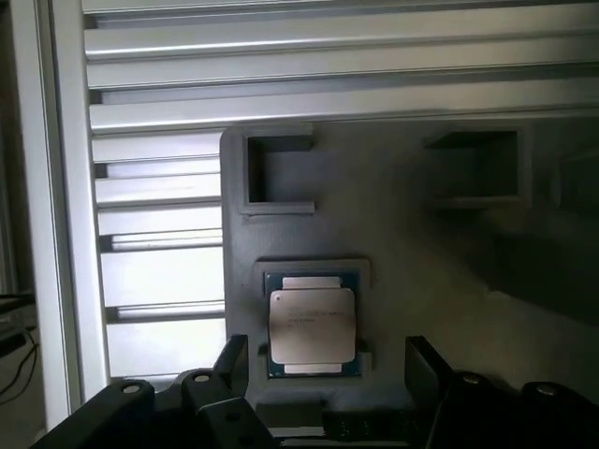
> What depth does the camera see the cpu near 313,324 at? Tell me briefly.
Seen from the camera, the cpu near 313,324 lies at a depth of 17.9 cm.
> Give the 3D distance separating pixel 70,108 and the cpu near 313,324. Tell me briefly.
Pixel 70,108 and the cpu near 313,324 sit about 17.2 cm from each other.
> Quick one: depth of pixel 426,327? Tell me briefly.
The distance from the camera to pixel 426,327 is 19.5 cm.
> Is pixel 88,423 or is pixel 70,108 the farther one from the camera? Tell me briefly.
Between pixel 88,423 and pixel 70,108, the more distant from the lens is pixel 70,108.
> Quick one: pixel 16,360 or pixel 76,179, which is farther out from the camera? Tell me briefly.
Looking at pixel 76,179 and pixel 16,360, the one further back is pixel 16,360.
